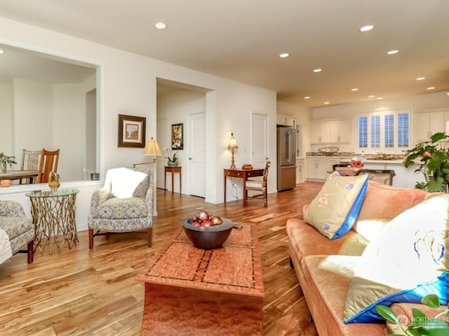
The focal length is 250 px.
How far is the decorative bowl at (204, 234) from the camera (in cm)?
162.4
